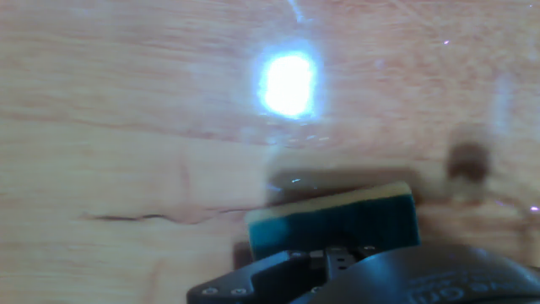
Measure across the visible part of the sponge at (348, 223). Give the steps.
Actual size ≈ 8.9 cm
Edges: (250, 240), (415, 212)
Size in the image = √((415 - 250)² + (240 - 212)²) = 167 px
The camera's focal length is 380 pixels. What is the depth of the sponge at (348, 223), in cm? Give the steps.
Distance from the camera = focal length × actual size / size in the image = 380 × 8.9 / 167 = 20.3 cm
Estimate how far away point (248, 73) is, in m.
0.24
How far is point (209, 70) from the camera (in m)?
0.24
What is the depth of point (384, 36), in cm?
23.4
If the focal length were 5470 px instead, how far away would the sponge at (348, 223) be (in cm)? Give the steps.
Distance from the camera = focal length × actual size / size in the image = 5470 × 8.9 / 167 = 291.5 cm
